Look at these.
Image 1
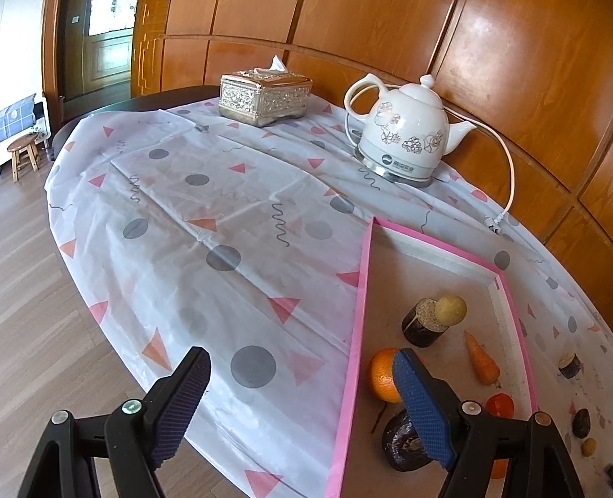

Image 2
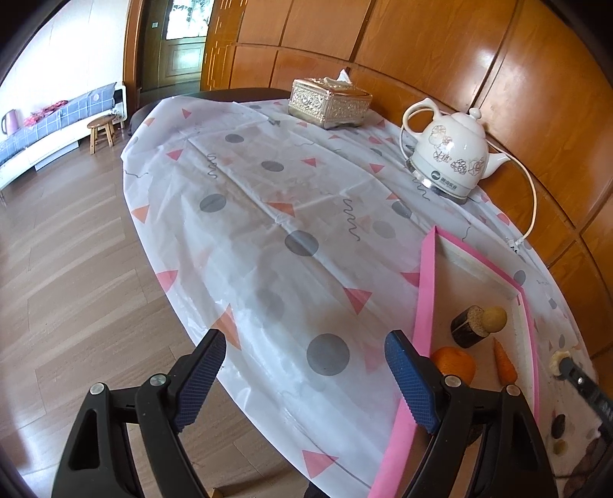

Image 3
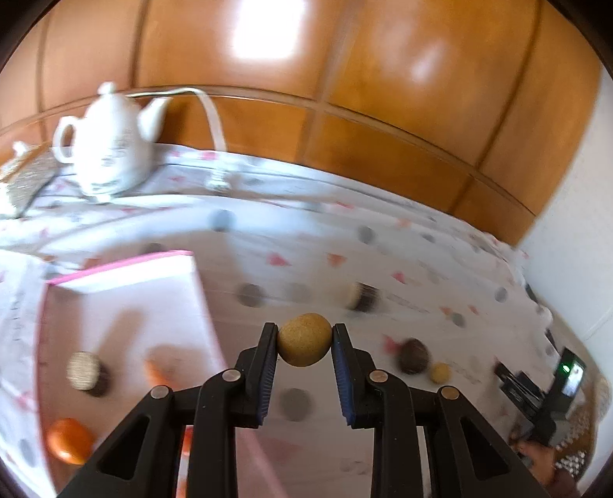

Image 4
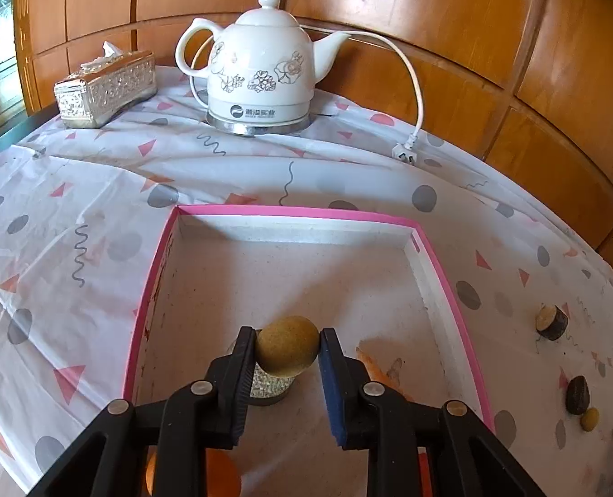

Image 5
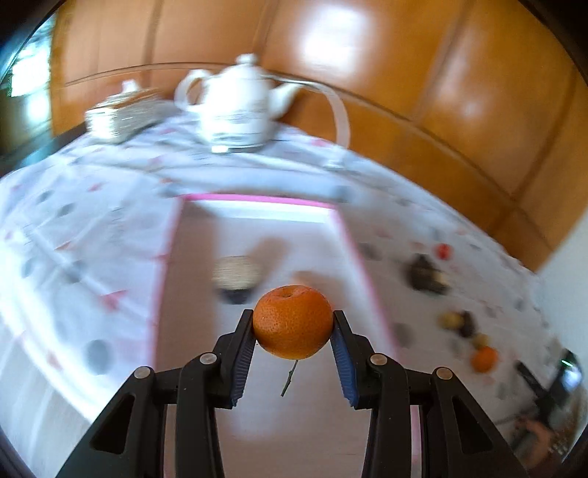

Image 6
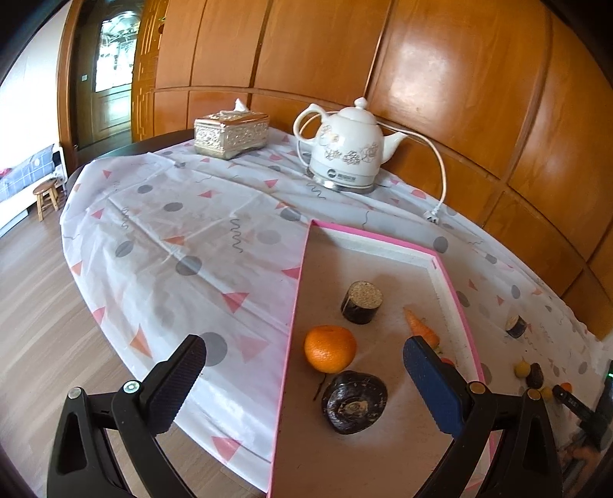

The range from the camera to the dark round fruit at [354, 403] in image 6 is 13.7 cm.
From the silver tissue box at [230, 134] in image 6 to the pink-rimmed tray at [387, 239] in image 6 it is 40.5 cm.
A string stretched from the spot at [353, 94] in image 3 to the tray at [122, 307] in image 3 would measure 45.8 cm.
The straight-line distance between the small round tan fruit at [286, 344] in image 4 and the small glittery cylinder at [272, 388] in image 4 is 2.9 cm.
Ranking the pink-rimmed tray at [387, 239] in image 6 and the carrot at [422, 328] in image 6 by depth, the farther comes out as the pink-rimmed tray.
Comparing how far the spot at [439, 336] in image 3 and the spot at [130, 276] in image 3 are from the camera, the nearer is the spot at [130, 276] in image 3.
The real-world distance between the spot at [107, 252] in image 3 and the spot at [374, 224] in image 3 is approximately 39.5 cm.
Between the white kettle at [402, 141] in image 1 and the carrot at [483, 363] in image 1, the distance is 33.8 cm.
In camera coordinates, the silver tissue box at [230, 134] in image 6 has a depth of 44.4 cm.
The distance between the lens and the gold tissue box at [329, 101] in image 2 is 38.3 cm.
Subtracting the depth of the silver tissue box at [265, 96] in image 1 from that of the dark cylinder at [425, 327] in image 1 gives -25.4 cm.
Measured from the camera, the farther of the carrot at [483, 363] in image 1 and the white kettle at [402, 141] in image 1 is the white kettle.
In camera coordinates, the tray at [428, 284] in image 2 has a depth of 18.9 cm.
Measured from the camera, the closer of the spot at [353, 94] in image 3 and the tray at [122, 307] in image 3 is the tray at [122, 307] in image 3.
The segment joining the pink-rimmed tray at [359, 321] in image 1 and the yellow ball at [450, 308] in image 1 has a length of 7.3 cm.
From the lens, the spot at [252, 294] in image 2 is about 17.3 cm away.
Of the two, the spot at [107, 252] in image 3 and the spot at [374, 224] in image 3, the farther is the spot at [374, 224] in image 3.
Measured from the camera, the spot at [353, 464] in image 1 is 13.2 cm away.
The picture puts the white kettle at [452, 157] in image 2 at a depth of 32.2 cm.
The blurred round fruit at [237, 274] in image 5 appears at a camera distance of 18.3 cm.
